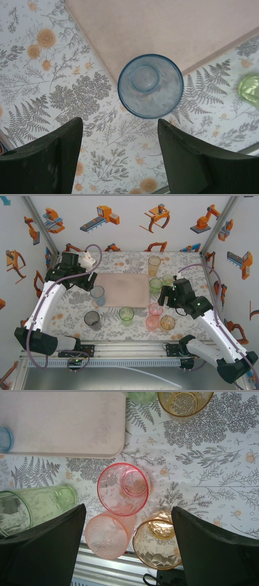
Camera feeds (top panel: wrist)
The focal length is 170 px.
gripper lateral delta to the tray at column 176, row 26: 11 centimeters to the right.
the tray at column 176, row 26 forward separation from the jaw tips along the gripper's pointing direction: 24 centimeters.
